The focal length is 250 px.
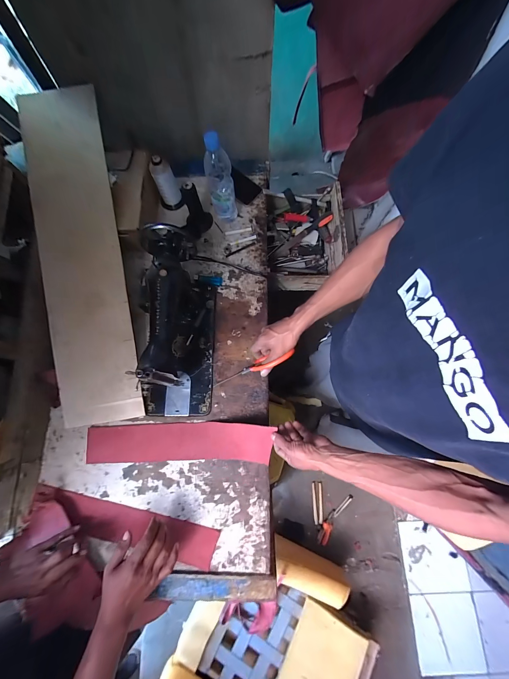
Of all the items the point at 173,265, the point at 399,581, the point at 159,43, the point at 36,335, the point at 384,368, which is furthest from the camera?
the point at 399,581

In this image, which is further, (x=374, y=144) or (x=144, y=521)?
(x=374, y=144)

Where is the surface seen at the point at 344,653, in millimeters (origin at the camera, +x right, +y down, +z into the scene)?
(345, 1210, 910)

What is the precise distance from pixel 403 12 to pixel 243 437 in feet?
3.008

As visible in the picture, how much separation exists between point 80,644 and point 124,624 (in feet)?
0.799

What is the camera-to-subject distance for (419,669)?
3.274 feet

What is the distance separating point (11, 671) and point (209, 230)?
1.103 metres

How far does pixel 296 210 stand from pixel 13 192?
0.838 m

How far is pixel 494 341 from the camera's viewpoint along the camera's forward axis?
185 mm

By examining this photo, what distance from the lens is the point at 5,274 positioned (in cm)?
97.7

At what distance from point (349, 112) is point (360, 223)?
573 mm

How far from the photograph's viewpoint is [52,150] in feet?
2.148

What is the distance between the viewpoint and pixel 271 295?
888mm

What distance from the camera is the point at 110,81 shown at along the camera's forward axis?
2.481ft

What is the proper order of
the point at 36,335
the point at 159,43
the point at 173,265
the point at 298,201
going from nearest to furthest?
the point at 173,265
the point at 159,43
the point at 36,335
the point at 298,201

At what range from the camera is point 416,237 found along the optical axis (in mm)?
243

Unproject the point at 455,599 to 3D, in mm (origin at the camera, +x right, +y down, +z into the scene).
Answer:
(898, 1162, 1061)

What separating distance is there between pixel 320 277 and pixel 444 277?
25.00 inches

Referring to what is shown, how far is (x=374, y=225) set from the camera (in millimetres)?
1314

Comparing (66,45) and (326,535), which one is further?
(326,535)

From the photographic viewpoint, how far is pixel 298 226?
2.960 feet

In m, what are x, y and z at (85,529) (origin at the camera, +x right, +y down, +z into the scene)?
(-0.404, 0.459, 0.590)

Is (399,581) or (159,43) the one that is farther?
(399,581)
